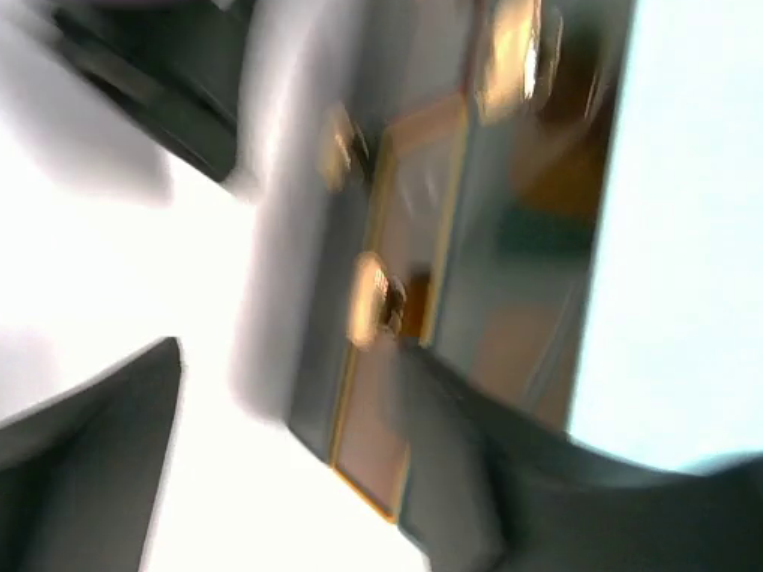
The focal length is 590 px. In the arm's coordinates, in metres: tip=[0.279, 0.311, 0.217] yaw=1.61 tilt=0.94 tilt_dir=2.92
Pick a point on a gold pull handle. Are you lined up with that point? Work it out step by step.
Gold pull handle: at (377, 310)
Spot straight below the gripper: (188, 316)
Offset right in the image ≈ 0.071 m
Offset up in the image ≈ 0.006 m
Image right, in the arm's axes = (cos(yaw), sin(yaw)) = (cos(1.61), sin(1.61)) = (-0.039, 0.999)
Image up, in the arm's axes = (-sin(yaw), cos(yaw)) = (-0.999, -0.039)
Move = offset right * image right + offset up * image up = 0.071 * (-0.039, 0.999) + 0.006 * (-0.999, -0.039) = (-0.009, 0.071) m
New position = tip + move = (0.279, 0.311) + (-0.009, 0.071) = (0.270, 0.382) m
Length of the move = sqrt((-0.009)^2 + 0.071^2) = 0.072 m
Lined up (within 0.02 m)? 0.072 >= 0.02, so no
